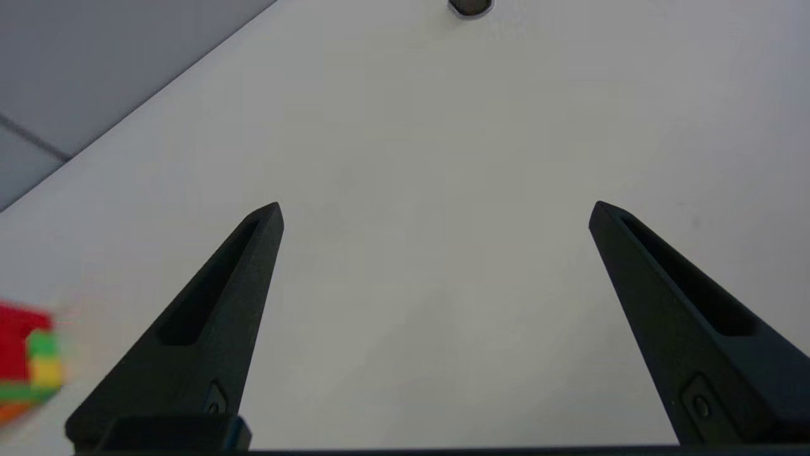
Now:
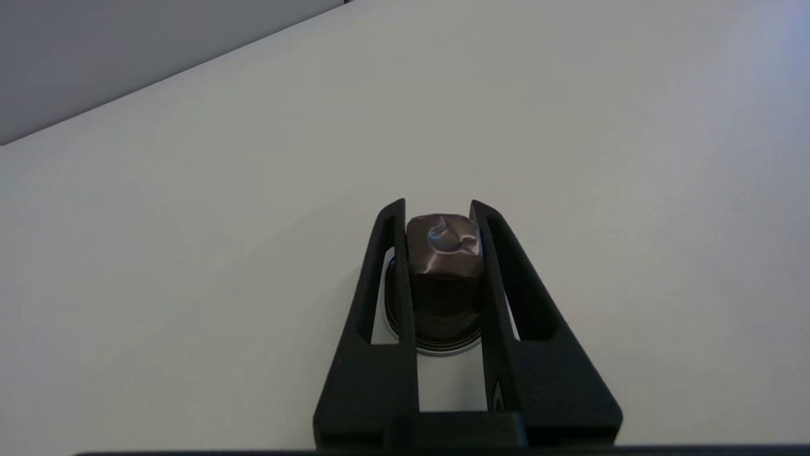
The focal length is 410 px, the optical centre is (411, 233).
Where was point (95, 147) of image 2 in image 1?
out of view
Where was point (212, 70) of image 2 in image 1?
out of view
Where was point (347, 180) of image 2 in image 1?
out of view
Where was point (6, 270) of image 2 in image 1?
[299, 43]
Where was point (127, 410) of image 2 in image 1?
[361, 70]
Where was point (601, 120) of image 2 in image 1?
out of view
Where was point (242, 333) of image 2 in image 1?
[392, 45]
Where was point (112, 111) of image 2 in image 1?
out of view
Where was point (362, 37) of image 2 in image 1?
out of view
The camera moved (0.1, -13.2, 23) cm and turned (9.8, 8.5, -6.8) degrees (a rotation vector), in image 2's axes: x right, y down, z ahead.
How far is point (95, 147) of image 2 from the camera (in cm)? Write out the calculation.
Same point in image 1: out of view, so can't triangulate
Depth by eye ≈ 16.9 cm
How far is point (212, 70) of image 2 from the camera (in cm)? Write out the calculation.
Same point in image 1: out of view, so can't triangulate
Depth by eye ≈ 20.0 cm
